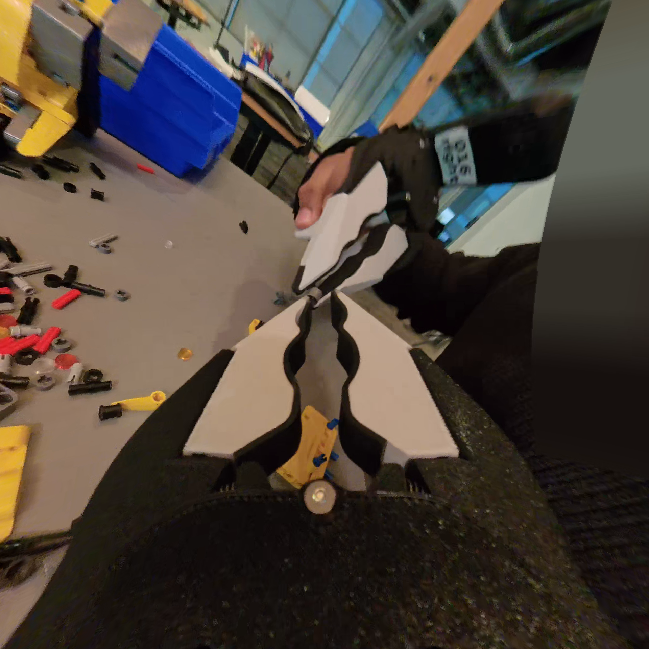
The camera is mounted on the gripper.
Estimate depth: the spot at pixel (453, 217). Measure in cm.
roughly 454.7cm
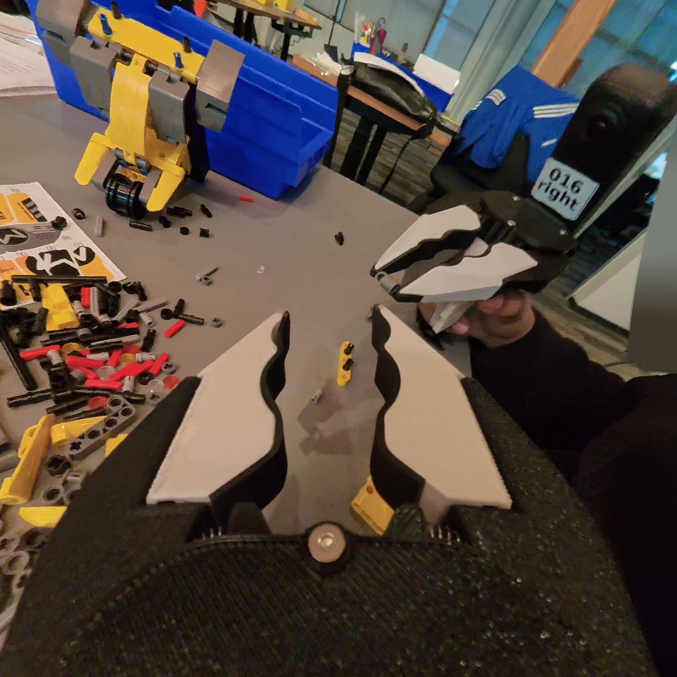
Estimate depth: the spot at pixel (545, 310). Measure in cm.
roughly 249.8cm
